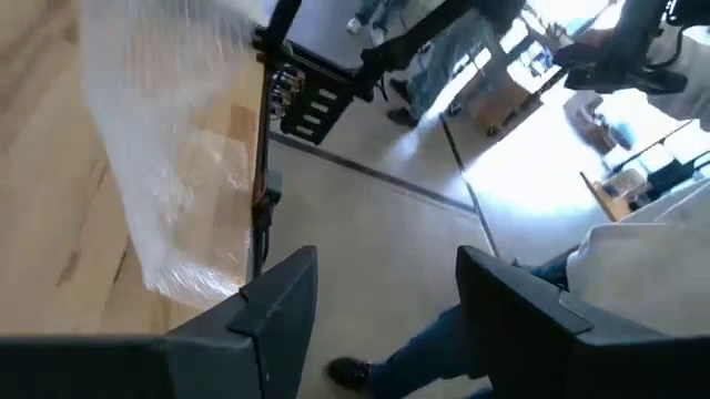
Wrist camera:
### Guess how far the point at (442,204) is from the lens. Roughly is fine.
232 centimetres

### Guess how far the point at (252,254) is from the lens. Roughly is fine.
48 centimetres

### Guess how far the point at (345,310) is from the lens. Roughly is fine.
146 centimetres

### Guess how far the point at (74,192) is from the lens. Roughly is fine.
40 centimetres

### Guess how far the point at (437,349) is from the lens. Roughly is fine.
101 centimetres

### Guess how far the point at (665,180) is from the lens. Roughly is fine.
288 centimetres

